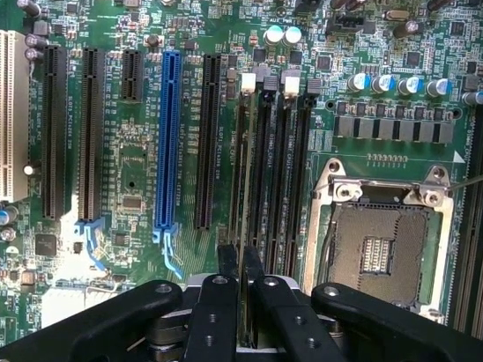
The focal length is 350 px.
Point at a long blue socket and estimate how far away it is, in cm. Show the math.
Position in the image: (166, 137)
Edge pixels: (164, 229), (173, 50)
Size in the image = sqrt((173 - 164)^2 + (229 - 50)^2) = 179 px
Real size ≈ 9.0 cm
Distance = focal length * real size / size in the image = 350 * 9.0 / 179 = 17.6 cm
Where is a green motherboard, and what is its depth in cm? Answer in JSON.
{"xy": [129, 165], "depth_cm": 18.6}
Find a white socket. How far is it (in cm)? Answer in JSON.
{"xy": [9, 116], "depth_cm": 16.9}
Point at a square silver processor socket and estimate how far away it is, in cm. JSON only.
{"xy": [380, 244], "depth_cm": 18.6}
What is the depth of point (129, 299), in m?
0.09
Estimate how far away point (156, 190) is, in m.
0.18
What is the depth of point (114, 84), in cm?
18.1
